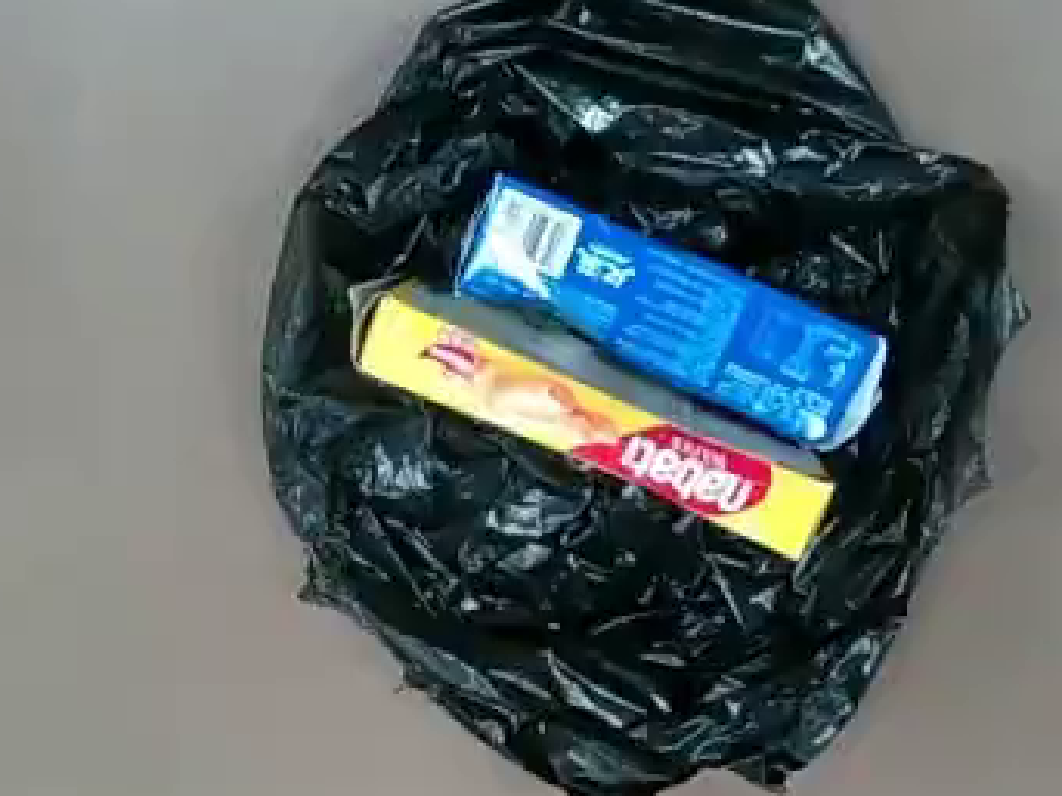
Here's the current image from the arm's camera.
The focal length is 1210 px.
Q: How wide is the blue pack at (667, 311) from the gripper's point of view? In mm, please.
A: 55 millimeters
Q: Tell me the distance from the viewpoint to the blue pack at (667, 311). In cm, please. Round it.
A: 50 centimeters
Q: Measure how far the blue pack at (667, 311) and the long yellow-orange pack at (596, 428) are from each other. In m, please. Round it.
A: 0.06 meters
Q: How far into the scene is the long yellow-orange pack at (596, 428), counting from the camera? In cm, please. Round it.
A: 48 centimeters
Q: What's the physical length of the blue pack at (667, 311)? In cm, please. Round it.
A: 19 centimeters
